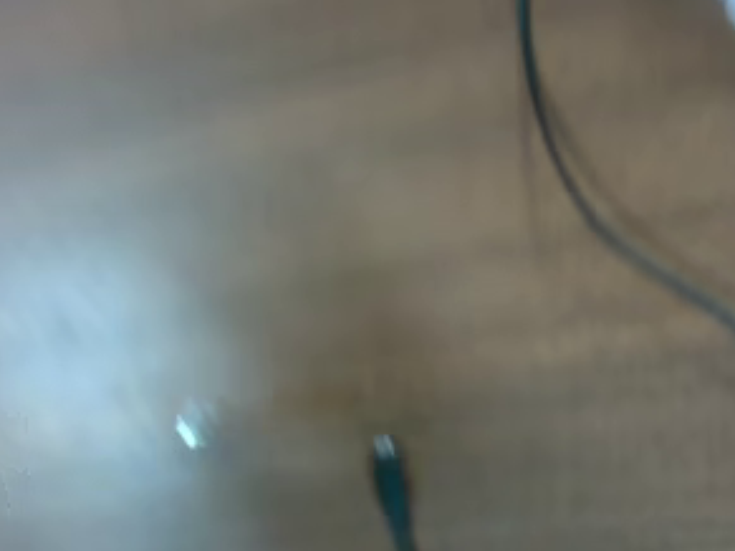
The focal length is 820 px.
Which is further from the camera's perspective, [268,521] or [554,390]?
[268,521]

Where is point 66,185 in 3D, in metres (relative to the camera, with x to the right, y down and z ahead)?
(-0.151, -0.045, 0.430)

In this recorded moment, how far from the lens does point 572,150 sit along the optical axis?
1.179 ft

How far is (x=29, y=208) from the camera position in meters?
0.43

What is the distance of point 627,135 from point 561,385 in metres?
0.11

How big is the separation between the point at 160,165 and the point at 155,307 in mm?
71

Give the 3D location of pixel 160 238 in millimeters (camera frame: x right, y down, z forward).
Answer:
(-100, -17, 409)

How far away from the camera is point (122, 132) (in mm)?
427

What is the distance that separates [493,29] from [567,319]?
0.457 feet

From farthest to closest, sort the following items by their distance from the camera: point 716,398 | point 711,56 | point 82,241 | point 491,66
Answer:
point 82,241, point 491,66, point 711,56, point 716,398

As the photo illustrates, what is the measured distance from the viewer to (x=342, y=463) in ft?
1.19

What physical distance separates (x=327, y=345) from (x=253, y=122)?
0.12 metres

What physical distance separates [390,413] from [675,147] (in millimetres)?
169

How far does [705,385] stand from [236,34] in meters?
0.28

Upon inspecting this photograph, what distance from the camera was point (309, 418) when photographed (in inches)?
14.54

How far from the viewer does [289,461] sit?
0.37 meters

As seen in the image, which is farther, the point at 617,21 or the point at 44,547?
the point at 44,547

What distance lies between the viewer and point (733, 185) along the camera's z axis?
1.105 feet

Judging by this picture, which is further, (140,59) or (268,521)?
(140,59)

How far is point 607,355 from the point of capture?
0.34 m

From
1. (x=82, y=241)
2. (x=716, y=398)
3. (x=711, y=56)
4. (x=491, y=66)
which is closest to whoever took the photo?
(x=716, y=398)

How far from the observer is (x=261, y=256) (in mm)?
392

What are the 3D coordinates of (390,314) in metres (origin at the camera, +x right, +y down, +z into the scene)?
(0.011, 0.018, 0.368)
